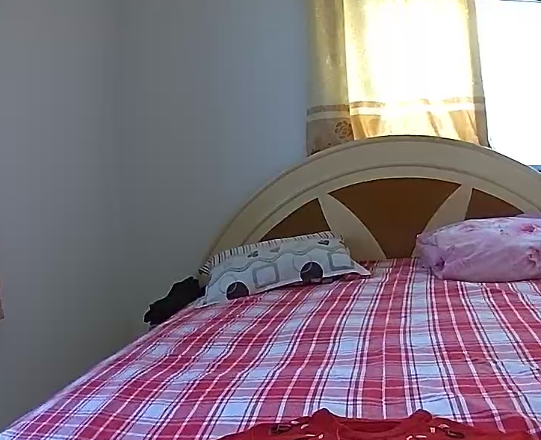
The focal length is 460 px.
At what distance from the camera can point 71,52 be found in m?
2.12

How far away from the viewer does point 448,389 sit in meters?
0.67

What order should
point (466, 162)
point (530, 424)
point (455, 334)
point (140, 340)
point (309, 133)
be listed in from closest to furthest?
point (530, 424) < point (455, 334) < point (140, 340) < point (466, 162) < point (309, 133)

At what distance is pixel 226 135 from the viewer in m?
2.27

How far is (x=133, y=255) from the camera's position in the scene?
8.144 ft

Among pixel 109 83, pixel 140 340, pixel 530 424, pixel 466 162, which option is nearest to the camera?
pixel 530 424

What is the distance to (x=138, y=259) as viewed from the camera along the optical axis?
247.3 cm

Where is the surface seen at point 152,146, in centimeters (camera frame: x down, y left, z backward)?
(-41.4, 64.8, -241.8)

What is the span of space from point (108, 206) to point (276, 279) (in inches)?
48.46

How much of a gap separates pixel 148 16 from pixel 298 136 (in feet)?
3.95

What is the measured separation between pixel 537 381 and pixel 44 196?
6.633ft

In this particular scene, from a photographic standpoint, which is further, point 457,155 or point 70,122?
point 70,122

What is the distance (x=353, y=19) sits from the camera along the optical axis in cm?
198.6

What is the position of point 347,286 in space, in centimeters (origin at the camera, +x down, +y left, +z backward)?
(22.4, -26.0, -151.8)

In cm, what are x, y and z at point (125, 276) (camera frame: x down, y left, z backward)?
(26.4, 81.4, -247.3)

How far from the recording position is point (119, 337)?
2328 mm

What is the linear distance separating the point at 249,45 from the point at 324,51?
1.339 feet

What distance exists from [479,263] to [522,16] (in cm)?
133.2

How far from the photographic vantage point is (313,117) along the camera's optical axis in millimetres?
2071

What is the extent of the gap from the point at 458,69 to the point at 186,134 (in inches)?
52.63

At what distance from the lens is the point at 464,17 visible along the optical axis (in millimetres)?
1812

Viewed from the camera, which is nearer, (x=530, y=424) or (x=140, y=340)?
(x=530, y=424)

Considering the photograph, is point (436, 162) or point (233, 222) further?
point (233, 222)
